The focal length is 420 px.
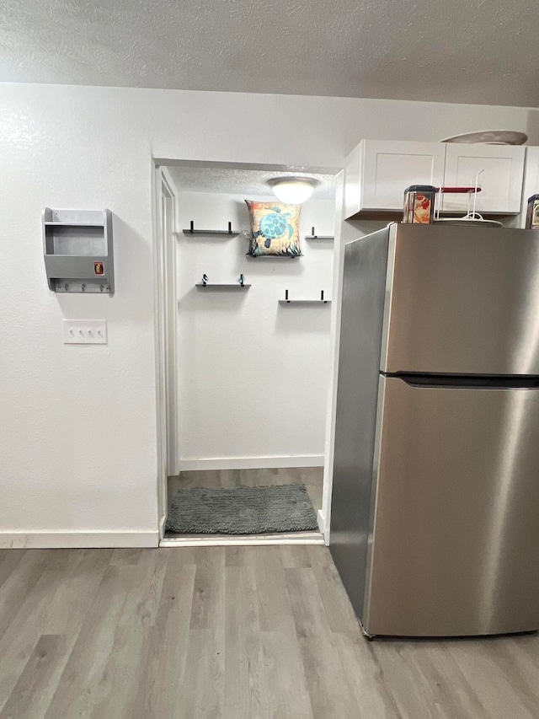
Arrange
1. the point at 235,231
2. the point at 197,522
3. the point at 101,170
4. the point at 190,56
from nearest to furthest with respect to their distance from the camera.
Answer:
the point at 190,56 < the point at 101,170 < the point at 197,522 < the point at 235,231

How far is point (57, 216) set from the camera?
2.04 meters

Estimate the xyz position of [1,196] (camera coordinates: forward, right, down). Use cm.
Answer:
(202, -130, -79)

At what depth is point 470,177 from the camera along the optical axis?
1.87m

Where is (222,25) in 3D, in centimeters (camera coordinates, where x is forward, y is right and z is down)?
(149, -17, -119)

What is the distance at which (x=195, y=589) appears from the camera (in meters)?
2.02

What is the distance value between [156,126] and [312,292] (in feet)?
5.66

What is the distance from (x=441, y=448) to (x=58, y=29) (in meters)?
2.12

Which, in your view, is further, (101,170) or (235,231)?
(235,231)

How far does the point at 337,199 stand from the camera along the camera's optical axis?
225 cm

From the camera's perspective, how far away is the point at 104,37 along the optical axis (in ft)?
5.21

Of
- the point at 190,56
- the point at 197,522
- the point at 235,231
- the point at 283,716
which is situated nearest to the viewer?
the point at 283,716

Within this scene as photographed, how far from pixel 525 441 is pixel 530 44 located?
1.49 meters

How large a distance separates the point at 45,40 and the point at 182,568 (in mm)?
2417

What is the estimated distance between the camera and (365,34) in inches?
60.1

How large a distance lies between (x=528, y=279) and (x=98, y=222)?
188cm

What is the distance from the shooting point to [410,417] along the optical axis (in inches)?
61.6

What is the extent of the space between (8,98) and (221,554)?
2512mm

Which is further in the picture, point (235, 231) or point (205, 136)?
point (235, 231)

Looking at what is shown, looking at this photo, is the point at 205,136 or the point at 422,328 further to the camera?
the point at 205,136

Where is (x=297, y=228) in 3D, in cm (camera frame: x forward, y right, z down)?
(323, 22, -101)

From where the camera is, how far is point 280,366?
3.44 metres

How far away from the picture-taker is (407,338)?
152 centimetres
